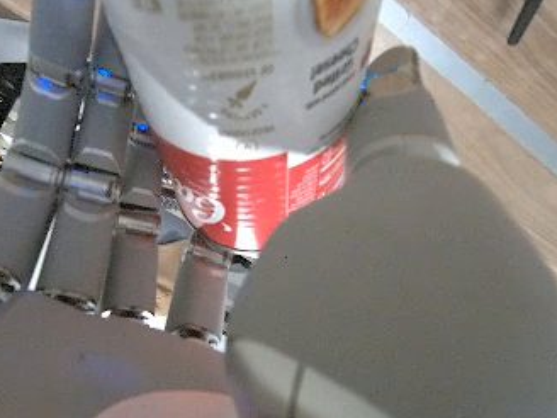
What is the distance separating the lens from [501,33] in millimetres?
289

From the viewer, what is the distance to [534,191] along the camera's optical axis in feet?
1.386

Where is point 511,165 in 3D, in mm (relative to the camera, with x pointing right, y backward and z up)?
(205, -398, 35)

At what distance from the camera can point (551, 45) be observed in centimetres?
29.1

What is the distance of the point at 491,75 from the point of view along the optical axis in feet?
1.045

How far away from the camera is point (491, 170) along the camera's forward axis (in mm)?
410

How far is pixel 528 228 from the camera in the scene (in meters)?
0.482

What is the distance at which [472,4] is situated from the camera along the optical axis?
0.904 ft

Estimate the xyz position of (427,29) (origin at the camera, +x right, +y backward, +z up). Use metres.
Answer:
(0.098, -0.297, 0.115)

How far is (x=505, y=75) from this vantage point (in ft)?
1.038

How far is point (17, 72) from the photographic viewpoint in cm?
52.8

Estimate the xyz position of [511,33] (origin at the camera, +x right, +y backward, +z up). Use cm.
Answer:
(13.8, -27.3, 9.9)
